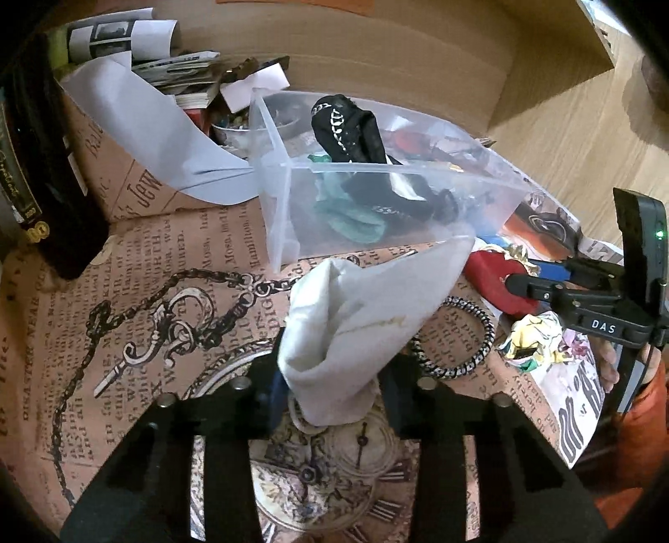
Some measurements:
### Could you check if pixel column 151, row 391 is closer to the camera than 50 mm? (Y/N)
N.

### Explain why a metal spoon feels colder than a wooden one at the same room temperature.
Metal conducts heat away from your hand faster than wood does.

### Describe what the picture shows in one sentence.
A gripper holds a white piece of fabric above brown paper printed with text and a clock face, near a clear plastic bin with dark and teal items inside, while another gripper holds a red object on the right.

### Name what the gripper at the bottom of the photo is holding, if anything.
A white piece of fabric

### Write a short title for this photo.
Sorting items on vintage-print paper

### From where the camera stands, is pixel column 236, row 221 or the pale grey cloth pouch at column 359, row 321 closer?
The pale grey cloth pouch at column 359, row 321, it seems.

